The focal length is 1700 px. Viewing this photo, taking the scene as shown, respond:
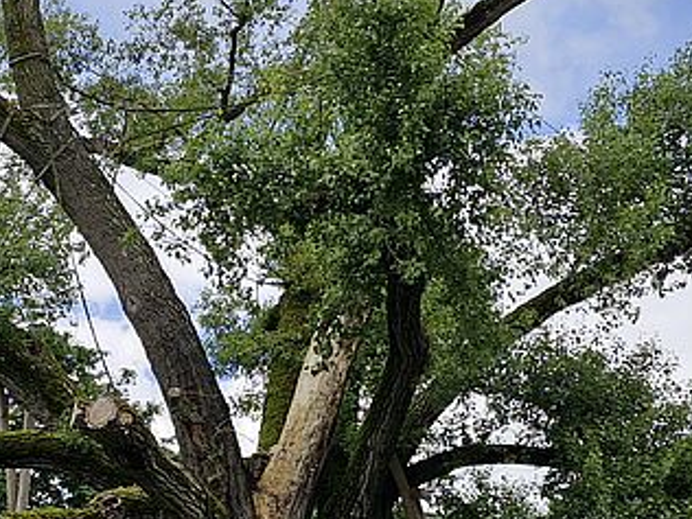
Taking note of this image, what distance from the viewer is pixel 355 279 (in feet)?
42.6

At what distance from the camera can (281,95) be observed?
13846 millimetres

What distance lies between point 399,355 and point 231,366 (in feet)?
17.3

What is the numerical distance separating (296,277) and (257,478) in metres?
1.92

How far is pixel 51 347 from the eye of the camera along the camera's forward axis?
1787cm

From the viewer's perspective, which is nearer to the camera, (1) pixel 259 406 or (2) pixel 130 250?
(2) pixel 130 250

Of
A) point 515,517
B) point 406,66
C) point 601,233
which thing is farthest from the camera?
point 515,517

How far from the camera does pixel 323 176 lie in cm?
1266

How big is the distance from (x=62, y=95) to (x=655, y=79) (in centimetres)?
562

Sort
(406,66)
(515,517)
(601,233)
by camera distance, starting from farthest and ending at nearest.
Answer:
(515,517) → (601,233) → (406,66)

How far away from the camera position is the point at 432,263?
42.7 ft

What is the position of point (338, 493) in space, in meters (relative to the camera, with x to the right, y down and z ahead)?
(-0.07, 2.27, 16.36)

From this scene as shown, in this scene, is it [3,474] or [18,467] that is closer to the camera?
[18,467]

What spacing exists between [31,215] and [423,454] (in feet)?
15.4

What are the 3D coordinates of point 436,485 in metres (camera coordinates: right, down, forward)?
(0.99, 2.46, 18.53)

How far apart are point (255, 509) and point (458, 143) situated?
4.33 meters

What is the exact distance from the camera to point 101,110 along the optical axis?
1792cm

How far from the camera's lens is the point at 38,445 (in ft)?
49.2

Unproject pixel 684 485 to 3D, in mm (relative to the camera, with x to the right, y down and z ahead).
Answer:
(3344, 2237, 16946)

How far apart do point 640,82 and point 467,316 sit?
3680mm

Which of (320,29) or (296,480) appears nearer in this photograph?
(320,29)

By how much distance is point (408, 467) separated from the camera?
16689mm

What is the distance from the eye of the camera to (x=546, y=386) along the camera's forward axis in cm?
1695
